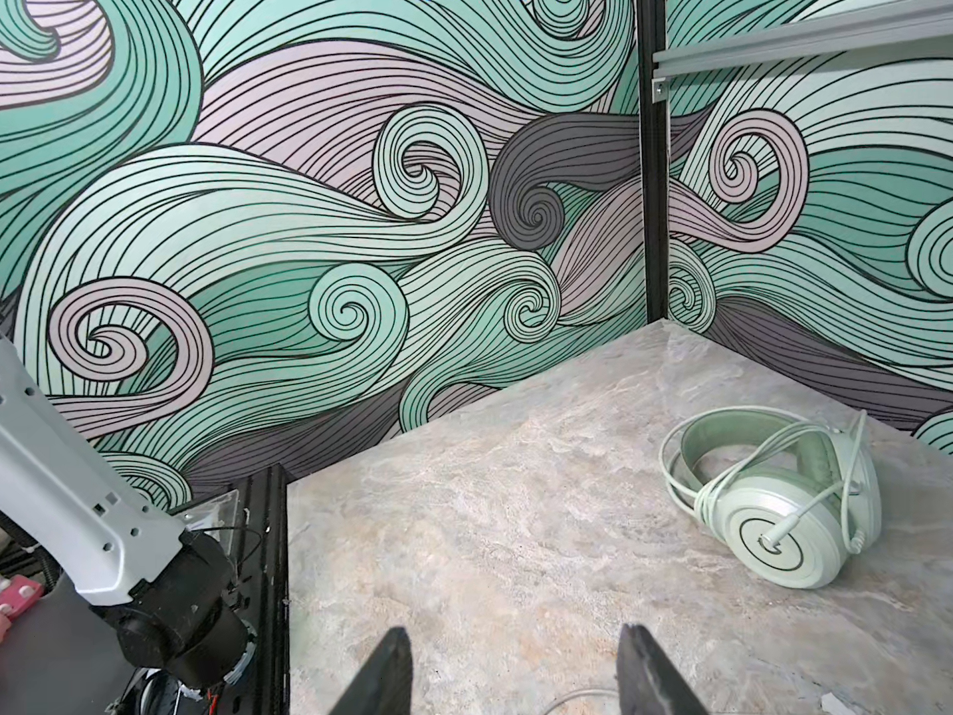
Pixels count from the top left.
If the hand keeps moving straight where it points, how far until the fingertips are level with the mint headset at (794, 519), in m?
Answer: 0.217
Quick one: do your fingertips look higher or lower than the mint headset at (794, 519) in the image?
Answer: lower
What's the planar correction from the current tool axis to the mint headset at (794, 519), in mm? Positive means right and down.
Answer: +230, +162
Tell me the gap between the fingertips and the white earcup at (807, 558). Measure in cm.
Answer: 37.9
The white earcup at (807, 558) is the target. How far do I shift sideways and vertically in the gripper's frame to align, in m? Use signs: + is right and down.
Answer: +0.247, +0.195
